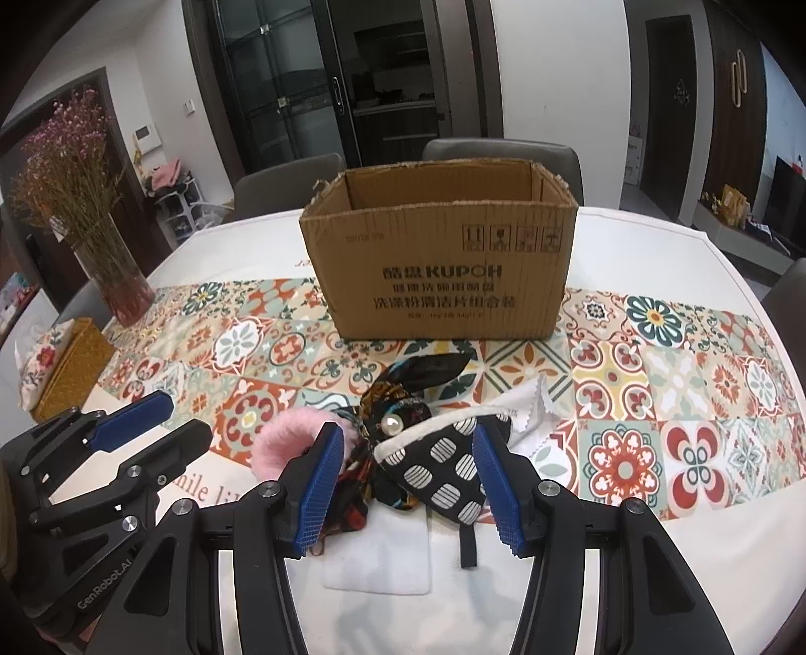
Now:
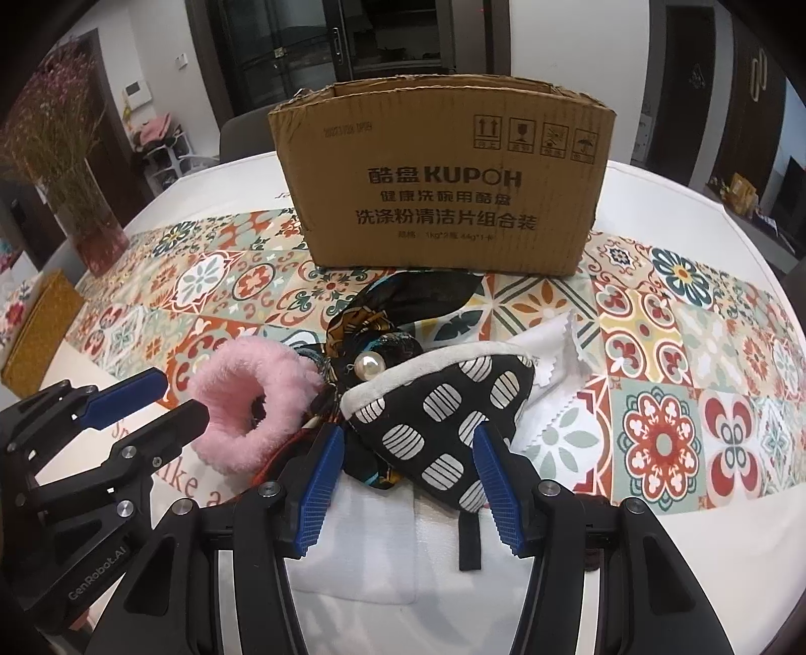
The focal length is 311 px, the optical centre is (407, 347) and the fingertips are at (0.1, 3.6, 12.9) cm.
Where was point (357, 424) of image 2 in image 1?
[386, 466]
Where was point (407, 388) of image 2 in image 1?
[419, 442]
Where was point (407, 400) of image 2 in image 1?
[419, 449]
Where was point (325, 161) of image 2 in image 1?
[347, 261]
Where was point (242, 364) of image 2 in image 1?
[302, 427]
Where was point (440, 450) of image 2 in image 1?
[443, 481]
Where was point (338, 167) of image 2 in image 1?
[358, 266]
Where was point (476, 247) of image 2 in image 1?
[470, 322]
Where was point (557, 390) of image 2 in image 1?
[533, 433]
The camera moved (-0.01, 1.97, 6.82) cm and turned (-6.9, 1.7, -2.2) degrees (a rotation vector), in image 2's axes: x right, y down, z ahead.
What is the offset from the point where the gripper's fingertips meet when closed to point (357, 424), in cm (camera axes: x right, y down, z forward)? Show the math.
In image 1: (386, 466)
Lens distortion: small
With the camera's turn undone = (386, 466) rotated by (6.9, -1.7, 2.2) degrees = (374, 424)
Shift in x = 374 - 357 = 17 px
Pixels from centre = 374 - 407 = -33 px
Depth = (focal length * move right - pixels from centre * move ahead) / shift = (311 * (-0.01) - (-33) * 6.82) / 17 = (-3.11 - (-225.06)) / 17 = 221.95 / 17 = 13.1 cm
Right of the camera ~ -2.2 cm
Down from the camera ~ 3.4 cm
Offset = (right, down, depth) - fingertips = (-2.2, 3.4, 13.1) - (0.1, 3.6, 12.9) = (-2.3, -0.2, 0.2) cm
Is that point where the fingertips would close? maybe
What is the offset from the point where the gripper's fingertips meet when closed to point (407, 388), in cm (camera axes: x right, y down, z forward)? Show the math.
In image 1: (419, 442)
Lens distortion: too large to triangulate
Depth by eye ~ 12.9 cm
Right of the camera = (x - centre x) * depth / focal length = (407 - 407) * 12.9 / 311 = 0.0 cm
Down from the camera = (y - centre y) * depth / focal length = (388 - 347) * 12.9 / 311 = 1.7 cm
Offset = (right, down, depth) - fingertips = (0.0, 1.7, 12.9) - (0.1, 3.6, 12.9) = (-0.1, -1.9, 0.0) cm
Is that point where the fingertips would close? no
